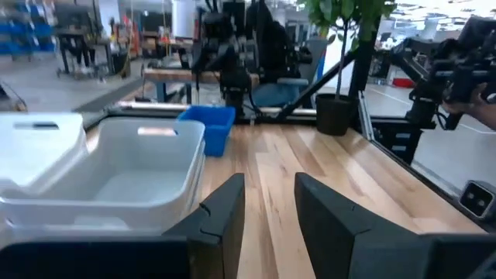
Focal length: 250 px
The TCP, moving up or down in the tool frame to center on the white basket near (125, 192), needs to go 15.2 centimetres down.
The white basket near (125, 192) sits 35.2 centimetres from the gripper's fingertips.
